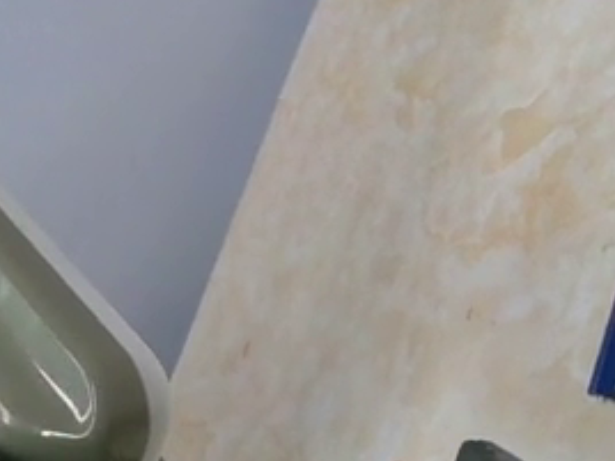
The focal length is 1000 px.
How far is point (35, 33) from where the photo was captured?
716mm

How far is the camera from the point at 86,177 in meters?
0.738

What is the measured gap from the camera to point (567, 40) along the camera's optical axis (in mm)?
419

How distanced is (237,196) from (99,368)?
2.114 ft

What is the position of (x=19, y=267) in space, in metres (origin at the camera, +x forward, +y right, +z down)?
(0.148, -0.044, 0.006)

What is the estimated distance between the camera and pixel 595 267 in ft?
1.148

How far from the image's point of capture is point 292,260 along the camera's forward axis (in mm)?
594

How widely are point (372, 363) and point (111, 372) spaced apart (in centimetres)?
33.3

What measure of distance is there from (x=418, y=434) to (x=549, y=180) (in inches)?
4.48

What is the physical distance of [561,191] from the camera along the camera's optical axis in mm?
385

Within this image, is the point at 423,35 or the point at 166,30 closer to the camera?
the point at 423,35

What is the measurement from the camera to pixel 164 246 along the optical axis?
0.763m

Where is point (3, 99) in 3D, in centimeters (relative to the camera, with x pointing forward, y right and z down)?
(71.3, -21.9, -9.3)

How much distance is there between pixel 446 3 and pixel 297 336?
193mm

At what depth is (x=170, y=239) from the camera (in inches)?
30.10

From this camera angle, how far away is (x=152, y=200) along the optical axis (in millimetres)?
756

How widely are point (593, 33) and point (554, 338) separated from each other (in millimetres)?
128

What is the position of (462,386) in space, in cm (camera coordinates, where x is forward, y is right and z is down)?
(39.2, 6.0, 6.2)

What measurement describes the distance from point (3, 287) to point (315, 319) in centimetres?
39.1
